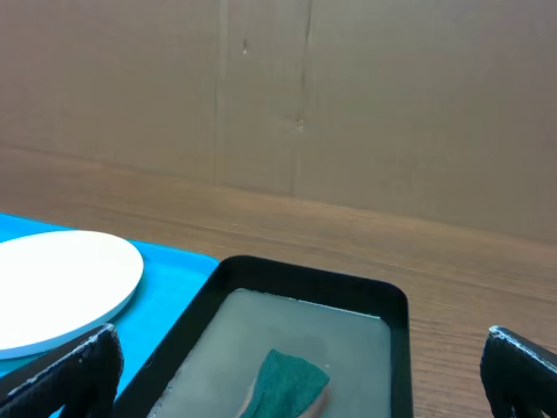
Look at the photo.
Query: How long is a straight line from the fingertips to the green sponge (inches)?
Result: 8.9 inches
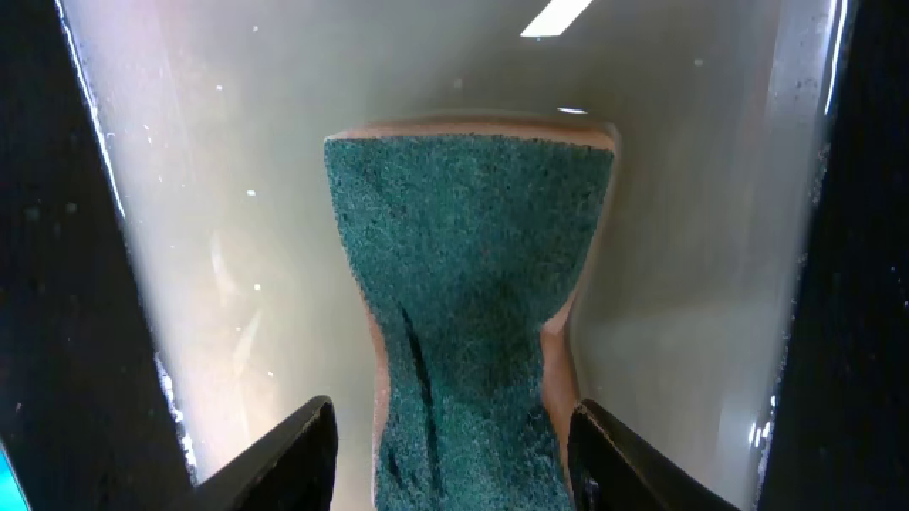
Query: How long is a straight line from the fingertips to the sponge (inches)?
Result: 1.8 inches
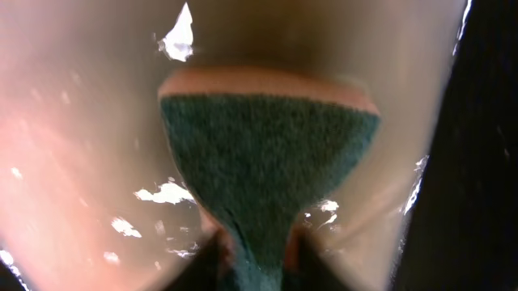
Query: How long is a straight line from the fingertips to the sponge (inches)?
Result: 1.8 inches
